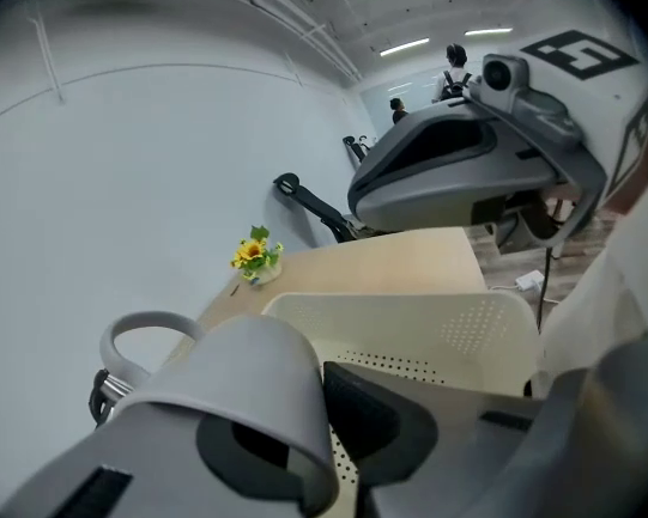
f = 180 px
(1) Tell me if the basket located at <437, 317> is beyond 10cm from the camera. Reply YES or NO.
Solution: YES.
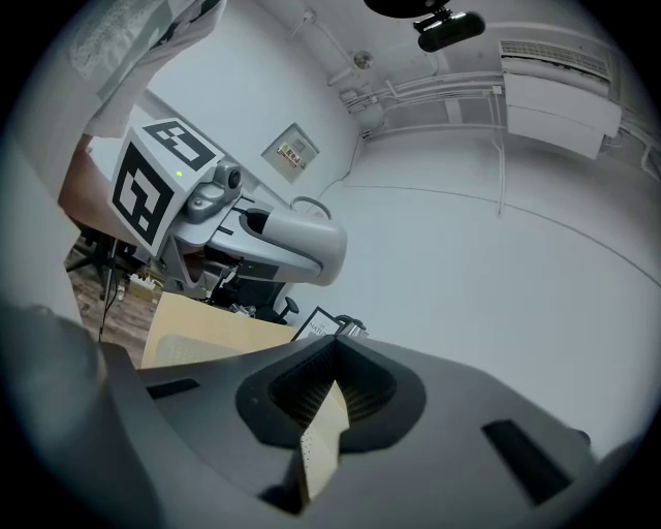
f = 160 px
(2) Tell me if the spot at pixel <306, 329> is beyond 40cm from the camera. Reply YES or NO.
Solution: YES.
